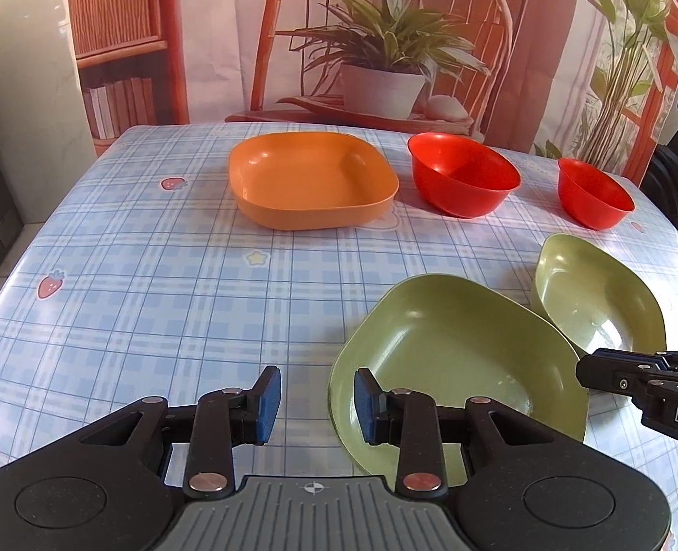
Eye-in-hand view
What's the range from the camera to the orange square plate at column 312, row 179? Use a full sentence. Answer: Looking through the camera, the orange square plate at column 312, row 179 is about 14.0 inches away.
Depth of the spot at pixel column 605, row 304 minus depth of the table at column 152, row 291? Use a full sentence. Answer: Along the optical axis, the spot at pixel column 605, row 304 is offset behind the table at column 152, row 291 by 1.5 inches.
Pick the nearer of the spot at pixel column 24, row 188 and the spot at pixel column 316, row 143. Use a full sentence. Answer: Weighing the spot at pixel column 24, row 188 against the spot at pixel column 316, row 143 for camera distance, the nearer is the spot at pixel column 316, row 143.
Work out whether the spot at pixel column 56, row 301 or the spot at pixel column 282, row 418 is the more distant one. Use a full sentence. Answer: Of the spot at pixel column 56, row 301 and the spot at pixel column 282, row 418, the more distant from the viewpoint is the spot at pixel column 56, row 301.
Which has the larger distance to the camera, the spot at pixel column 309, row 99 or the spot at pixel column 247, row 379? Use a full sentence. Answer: Of the spot at pixel column 309, row 99 and the spot at pixel column 247, row 379, the camera is farther from the spot at pixel column 309, row 99.
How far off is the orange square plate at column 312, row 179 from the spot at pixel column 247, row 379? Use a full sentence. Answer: The segment joining the spot at pixel column 247, row 379 and the orange square plate at column 312, row 179 has a length of 8.7 inches.
